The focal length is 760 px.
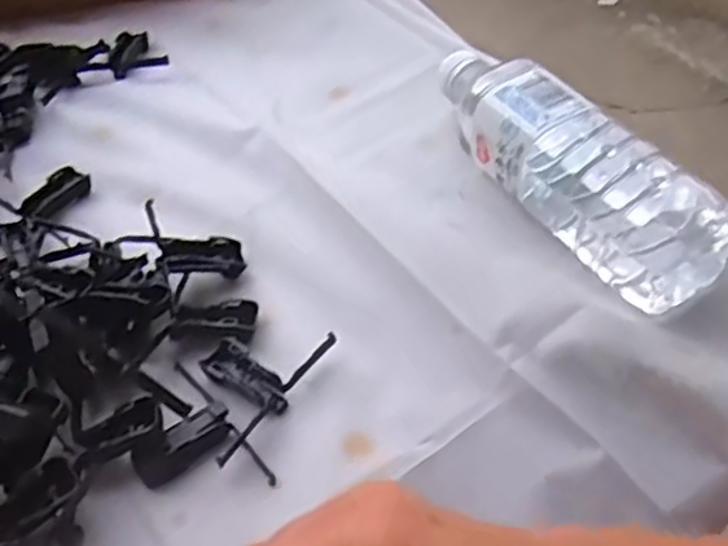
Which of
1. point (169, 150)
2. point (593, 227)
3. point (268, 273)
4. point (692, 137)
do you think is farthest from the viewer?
point (692, 137)

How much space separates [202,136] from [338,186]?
11.4 centimetres

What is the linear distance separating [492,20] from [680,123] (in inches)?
19.56

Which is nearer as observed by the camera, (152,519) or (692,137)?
(152,519)

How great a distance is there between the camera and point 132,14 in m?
0.637

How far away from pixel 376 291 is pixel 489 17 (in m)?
1.397

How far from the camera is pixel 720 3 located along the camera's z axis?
1569 mm

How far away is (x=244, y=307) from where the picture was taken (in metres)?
0.407

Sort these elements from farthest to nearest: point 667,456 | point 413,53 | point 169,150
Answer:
point 413,53, point 169,150, point 667,456

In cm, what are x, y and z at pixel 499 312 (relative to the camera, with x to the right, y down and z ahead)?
(6.8, 2.0, 38.3)

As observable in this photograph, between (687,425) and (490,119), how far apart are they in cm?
19.7

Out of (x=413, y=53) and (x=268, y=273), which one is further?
(x=413, y=53)

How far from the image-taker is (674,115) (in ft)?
4.447

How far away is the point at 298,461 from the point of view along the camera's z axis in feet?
1.174

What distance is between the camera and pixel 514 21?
1.637 metres

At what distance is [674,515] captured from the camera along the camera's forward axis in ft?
1.053

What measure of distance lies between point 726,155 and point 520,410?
3.801 feet

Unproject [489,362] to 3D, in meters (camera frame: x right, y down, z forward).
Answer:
(0.060, 0.043, 0.365)

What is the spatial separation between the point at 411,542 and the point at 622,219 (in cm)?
22.1

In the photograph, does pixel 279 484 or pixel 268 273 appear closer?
pixel 279 484

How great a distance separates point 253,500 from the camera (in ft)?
1.135

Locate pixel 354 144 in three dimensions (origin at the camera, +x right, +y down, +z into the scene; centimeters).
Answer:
(-0.6, -8.4, 49.6)

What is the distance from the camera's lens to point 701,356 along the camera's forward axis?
36.2 cm
